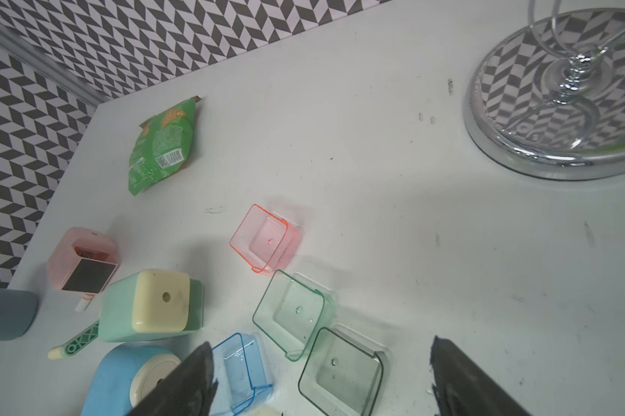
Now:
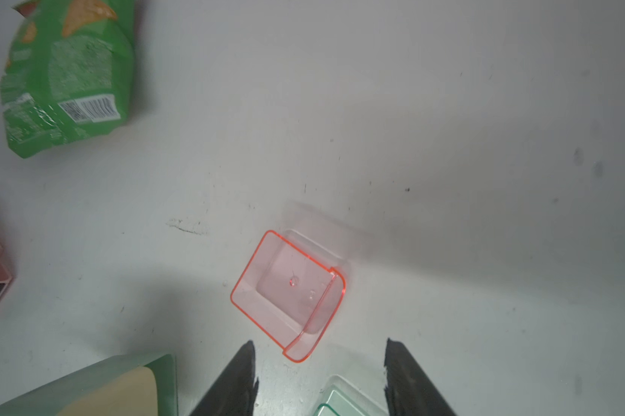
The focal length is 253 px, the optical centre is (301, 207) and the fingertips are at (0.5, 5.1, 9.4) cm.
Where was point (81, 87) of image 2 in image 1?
[166, 148]
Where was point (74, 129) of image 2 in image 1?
[161, 172]
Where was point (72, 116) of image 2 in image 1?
[161, 164]
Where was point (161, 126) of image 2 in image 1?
[206, 164]
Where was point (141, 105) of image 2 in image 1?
[195, 154]
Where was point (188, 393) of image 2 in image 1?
[209, 306]
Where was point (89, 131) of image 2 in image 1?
[168, 171]
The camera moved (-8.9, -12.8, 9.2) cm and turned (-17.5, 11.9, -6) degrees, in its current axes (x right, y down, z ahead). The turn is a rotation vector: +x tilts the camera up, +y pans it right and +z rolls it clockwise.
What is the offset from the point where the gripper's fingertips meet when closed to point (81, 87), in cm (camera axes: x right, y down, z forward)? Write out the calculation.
Match in image 1: (166, 148)
Lens distortion: small
Without the rotation = (166, 148) rotated by (17.5, -11.9, 6) degrees = (73, 15)
Disparity in y = 15 - 87 = -72 px
Pixels from centre = 15 - 207 = -192 px
Depth = (focal length * move down - pixels from centre * move ahead) / disparity = (253 * (-12.8) - (-192) * 9.2) / (-72) = (-3238.4 - (-1766.4)) / (-72) = -1472 / (-72) = 20.4 cm
Right of the camera ~ -17.9 cm
Down from the camera ~ -9.0 cm
Offset = (right, down, depth) - fingertips = (-17.9, -9.0, 20.4) - (0.5, 5.1, 9.4) = (-18.4, -14.1, 11.0) cm
Between the fingers? no
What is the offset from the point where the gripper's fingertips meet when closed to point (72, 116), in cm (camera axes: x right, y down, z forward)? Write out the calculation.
Match in image 1: (161, 164)
Lens distortion: small
Without the rotation = (161, 164) rotated by (17.5, -11.9, 6) degrees = (68, 38)
Disparity in y = 38 - 116 = -78 px
Pixels from centre = 38 - 207 = -169 px
Depth = (focal length * move down - pixels from centre * move ahead) / disparity = (253 * (-12.8) - (-169) * 9.2) / (-78) = (-3238.4 - (-1554.8)) / (-78) = -1683.6 / (-78) = 21.6 cm
Right of the camera ~ -19.6 cm
Down from the camera ~ -7.4 cm
Offset = (right, down, depth) - fingertips = (-19.6, -7.4, 21.6) - (0.5, 5.1, 9.4) = (-20.1, -12.5, 12.2) cm
Between the fingers? no
